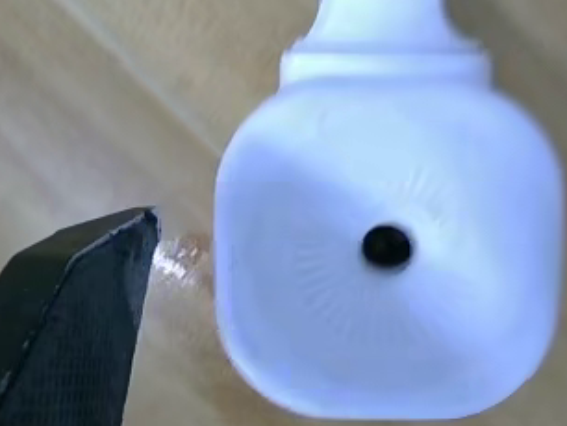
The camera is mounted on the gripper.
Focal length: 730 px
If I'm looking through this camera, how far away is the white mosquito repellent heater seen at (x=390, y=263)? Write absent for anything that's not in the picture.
Roughly 104 mm from the viewpoint.
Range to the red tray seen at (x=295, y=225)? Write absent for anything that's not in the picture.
absent
